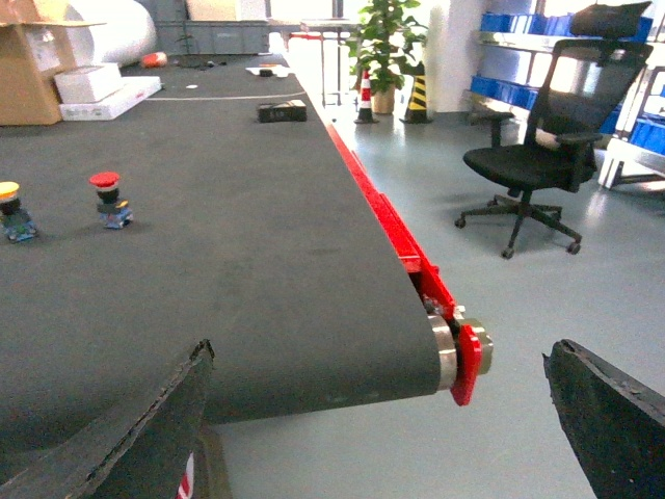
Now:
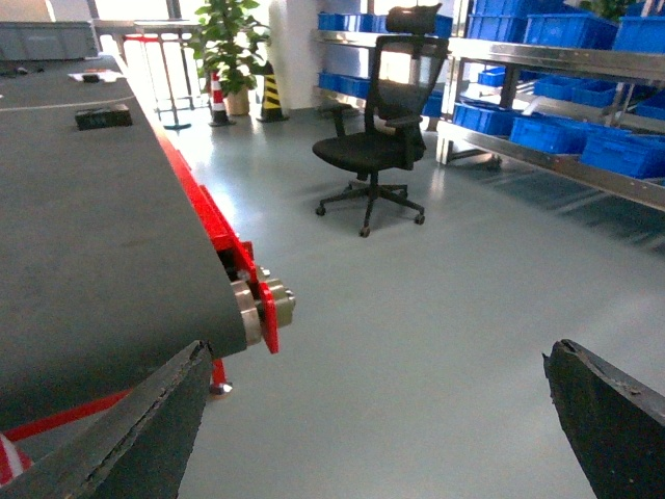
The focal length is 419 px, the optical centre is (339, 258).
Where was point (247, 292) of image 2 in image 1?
[446, 330]
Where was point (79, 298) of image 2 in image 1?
[276, 306]
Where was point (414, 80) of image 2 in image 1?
[595, 91]
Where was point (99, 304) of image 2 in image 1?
[295, 316]
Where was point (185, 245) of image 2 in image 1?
[374, 262]
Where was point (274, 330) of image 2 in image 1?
[472, 378]
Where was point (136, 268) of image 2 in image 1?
[327, 281]
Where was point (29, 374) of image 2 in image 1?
[232, 382]
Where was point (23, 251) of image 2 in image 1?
[221, 242]
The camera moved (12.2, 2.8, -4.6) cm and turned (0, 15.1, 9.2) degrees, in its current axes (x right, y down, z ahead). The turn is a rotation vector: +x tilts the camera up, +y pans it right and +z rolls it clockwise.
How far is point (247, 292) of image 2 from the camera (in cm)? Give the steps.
In image 1: (446, 330)
Lens distortion: small
Without the rotation = (446, 330) rotated by (0, -15.1, -9.2) degrees = (343, 319)
Shift in x = 343 − 247 = 96 px
Pixels from centre = 343 − 339 = 4 px
Depth = (focal length × move right − pixels from centre × move ahead) / shift = (419 × 12.2 − 4 × (-4.6)) / 96 = (5111.8 − (-18.4)) / 96 = 5130.2 / 96 = 53.4 cm
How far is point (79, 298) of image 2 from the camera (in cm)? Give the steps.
In image 1: (276, 306)
Lens distortion: small
Without the rotation = (276, 306) rotated by (0, -15.1, -9.2) degrees = (166, 329)
Shift in x = 166 − 79 = 87 px
Pixels from centre = 166 − 339 = -173 px
Depth = (focal length × move right − pixels from centre × move ahead) / shift = (419 × 12.2 − (-173) × (-4.6)) / 87 = (5111.8 − 795.8) / 87 = 4316 / 87 = 49.6 cm
